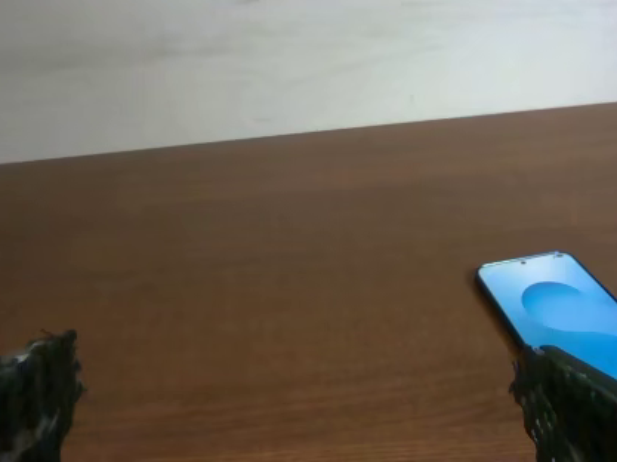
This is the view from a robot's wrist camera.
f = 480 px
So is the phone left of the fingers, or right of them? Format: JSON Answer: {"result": "right"}
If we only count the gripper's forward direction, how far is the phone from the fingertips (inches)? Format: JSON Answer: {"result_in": 6.9}
